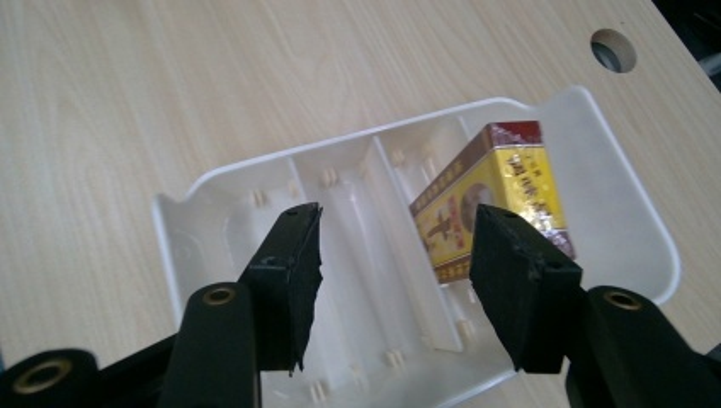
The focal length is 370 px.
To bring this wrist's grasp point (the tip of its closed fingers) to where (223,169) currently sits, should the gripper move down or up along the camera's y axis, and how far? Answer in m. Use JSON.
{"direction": "up", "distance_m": 0.025}

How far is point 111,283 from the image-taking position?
0.728 feet

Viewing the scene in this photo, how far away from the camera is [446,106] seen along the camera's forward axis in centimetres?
29.7

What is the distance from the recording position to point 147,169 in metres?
0.244

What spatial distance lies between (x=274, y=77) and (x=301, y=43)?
3.9cm

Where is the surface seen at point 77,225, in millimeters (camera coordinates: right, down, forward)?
(-176, 13, 228)

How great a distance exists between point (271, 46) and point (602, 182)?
0.811 feet

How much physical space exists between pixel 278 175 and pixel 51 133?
155 mm

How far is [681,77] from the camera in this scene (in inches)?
13.85

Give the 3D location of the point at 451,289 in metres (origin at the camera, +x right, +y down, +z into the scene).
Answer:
(0.063, 0.059, 0.253)

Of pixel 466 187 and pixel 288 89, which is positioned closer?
pixel 466 187

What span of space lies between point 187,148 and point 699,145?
433 mm

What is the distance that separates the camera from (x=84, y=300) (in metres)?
0.217

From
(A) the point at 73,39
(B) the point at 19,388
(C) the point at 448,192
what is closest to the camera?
(B) the point at 19,388

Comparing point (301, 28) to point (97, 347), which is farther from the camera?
point (301, 28)

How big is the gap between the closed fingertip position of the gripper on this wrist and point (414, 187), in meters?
0.159

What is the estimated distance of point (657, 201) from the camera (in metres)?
0.307

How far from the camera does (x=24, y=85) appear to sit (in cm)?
24.6

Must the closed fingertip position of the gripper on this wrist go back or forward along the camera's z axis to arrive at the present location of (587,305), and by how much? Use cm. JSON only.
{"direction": "back", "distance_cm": 4.7}

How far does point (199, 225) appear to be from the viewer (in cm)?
20.5

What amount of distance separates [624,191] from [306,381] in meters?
0.210

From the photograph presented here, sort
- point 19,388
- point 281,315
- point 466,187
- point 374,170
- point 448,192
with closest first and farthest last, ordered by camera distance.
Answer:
point 19,388, point 281,315, point 466,187, point 448,192, point 374,170

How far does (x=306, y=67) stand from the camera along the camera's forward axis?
0.939ft

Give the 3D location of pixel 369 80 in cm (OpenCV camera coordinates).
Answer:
(0.8, -9.7, 29.2)

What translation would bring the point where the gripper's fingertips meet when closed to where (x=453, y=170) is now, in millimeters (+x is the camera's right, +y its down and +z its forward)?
(38, -23, 75)

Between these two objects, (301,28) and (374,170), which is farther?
(301,28)

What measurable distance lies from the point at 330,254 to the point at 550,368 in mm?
179
